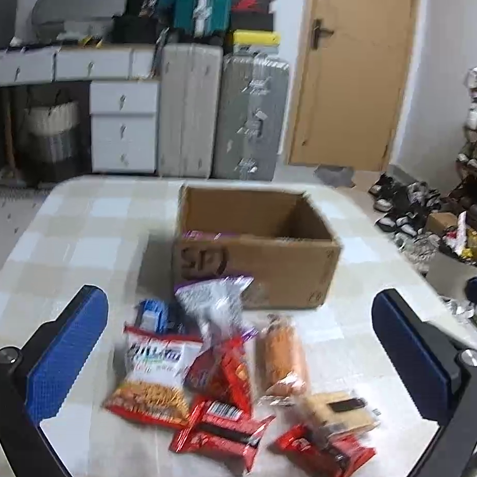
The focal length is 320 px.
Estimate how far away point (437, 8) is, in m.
1.968
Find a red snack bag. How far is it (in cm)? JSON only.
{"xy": [209, 435], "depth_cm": 25.9}
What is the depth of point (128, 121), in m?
1.764
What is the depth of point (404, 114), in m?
2.604
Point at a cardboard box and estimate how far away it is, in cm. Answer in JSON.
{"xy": [297, 265], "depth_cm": 45.5}
